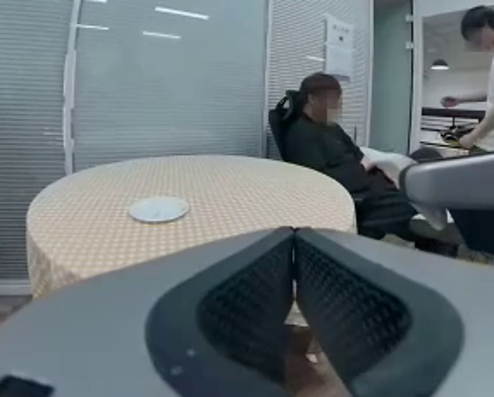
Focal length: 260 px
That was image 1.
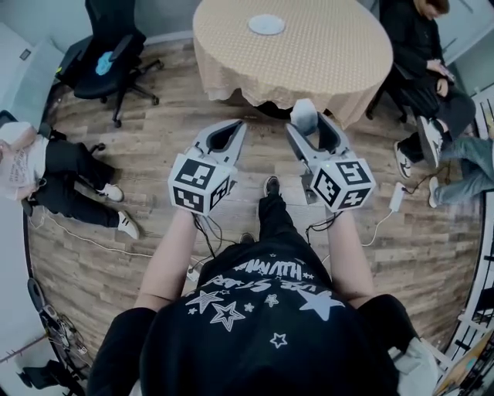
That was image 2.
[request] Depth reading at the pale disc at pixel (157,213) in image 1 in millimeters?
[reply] Around 675 mm.
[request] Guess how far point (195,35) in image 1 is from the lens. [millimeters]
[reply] Its depth is about 1186 mm.
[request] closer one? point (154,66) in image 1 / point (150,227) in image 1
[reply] Closer: point (150,227) in image 1
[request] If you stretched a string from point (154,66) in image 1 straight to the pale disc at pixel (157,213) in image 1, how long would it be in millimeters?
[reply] They're about 868 mm apart.
